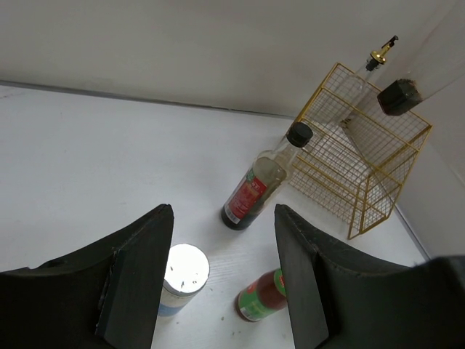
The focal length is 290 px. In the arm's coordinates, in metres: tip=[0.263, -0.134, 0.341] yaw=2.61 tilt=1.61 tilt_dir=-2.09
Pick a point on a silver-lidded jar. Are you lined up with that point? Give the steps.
Silver-lidded jar: at (184, 273)
Where the gripper would land if lowered straight down: (141, 340)
Error right in the picture ≈ 0.020 m
Error up in the picture ≈ 0.039 m
Picture right, in the arm's axes = (cos(yaw), sin(yaw)) = (cos(2.61), sin(2.61)) = (-0.862, 0.507)
Picture up, in the arm's axes = (-sin(yaw), cos(yaw)) = (-0.507, -0.862)
Move = error right × picture right + error up × picture up = 0.020 × (-0.862, 0.507) + 0.039 × (-0.507, -0.862) = (-0.037, -0.023) m
New position = tip + move = (0.263, -0.134) + (-0.037, -0.023) = (0.226, -0.157) m
Distance to move = √((-0.037)² + (-0.023)²) = 0.044 m
Lined up (within 0.02 m)? 0.044 ≥ 0.02, so no
